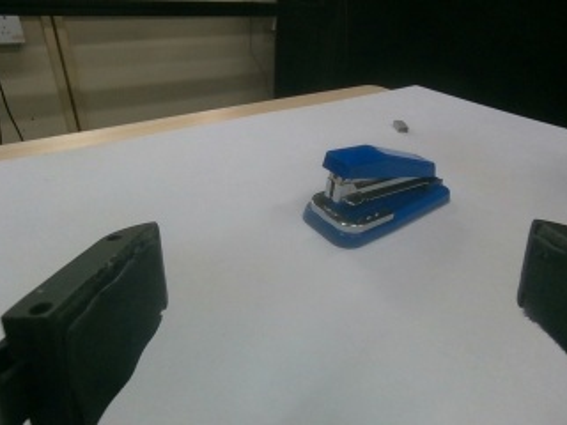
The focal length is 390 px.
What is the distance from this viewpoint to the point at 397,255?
0.884 ft

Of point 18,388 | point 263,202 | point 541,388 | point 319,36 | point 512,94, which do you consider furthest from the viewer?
point 319,36

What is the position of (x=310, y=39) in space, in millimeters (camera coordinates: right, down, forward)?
(100, -618, 1370)

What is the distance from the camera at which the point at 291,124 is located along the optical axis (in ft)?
1.575

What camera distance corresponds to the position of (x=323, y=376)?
0.187 m

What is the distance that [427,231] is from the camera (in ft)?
0.974

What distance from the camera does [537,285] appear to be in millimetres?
82

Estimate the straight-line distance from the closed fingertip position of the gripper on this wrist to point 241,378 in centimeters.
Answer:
10.8

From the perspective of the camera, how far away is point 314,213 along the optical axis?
0.291 meters

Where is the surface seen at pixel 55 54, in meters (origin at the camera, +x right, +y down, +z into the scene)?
(-0.732, -0.512, 1.273)

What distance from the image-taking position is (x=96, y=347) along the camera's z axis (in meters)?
0.067

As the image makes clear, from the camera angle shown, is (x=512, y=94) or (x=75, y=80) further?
(x=75, y=80)

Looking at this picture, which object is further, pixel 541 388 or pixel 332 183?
pixel 332 183

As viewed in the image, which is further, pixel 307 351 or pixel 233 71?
pixel 233 71

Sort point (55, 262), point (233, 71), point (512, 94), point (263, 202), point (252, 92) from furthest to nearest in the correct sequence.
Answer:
point (252, 92)
point (233, 71)
point (512, 94)
point (263, 202)
point (55, 262)

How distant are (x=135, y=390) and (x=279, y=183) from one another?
21.3 centimetres

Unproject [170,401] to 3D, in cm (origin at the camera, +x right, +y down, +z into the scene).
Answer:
(-5.0, 8.5, 17.4)

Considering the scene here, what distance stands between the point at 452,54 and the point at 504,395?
39.16 inches

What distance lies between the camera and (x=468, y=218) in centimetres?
31.5

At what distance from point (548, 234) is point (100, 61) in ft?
5.139

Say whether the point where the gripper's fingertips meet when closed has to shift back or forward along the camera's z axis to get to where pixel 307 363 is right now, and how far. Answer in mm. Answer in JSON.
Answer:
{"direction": "forward", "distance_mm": 80}

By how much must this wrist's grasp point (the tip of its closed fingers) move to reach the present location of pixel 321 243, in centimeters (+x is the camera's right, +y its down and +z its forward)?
(1.2, 1.5, 16.4)

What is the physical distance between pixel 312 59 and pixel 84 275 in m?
1.441

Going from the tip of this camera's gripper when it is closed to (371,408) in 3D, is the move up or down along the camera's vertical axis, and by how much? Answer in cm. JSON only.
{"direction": "down", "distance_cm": 8.2}

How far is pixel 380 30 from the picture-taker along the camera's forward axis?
1145 millimetres

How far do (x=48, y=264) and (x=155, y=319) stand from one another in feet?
0.654

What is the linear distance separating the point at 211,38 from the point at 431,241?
5.198 ft
